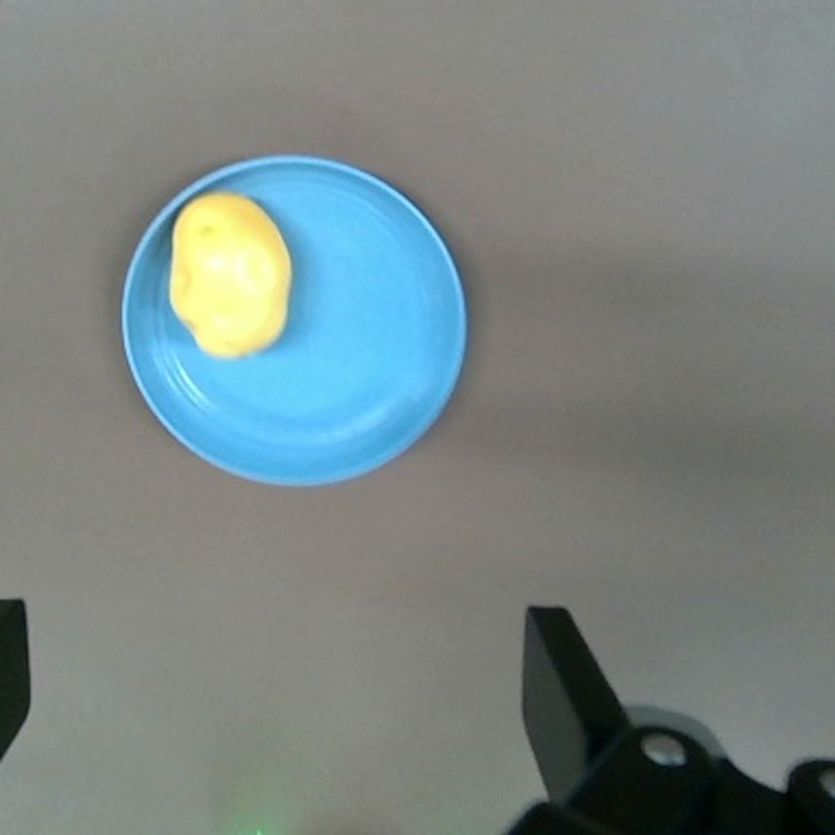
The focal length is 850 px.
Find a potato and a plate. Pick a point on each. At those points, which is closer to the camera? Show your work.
Potato: pixel (230, 273), depth ≈ 45.3 cm
Plate: pixel (358, 376), depth ≈ 51.8 cm
Compare the depths: 45.3 < 51.8
Closer: potato
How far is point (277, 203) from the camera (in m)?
0.49
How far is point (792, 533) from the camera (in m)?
0.55
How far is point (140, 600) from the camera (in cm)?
57.4
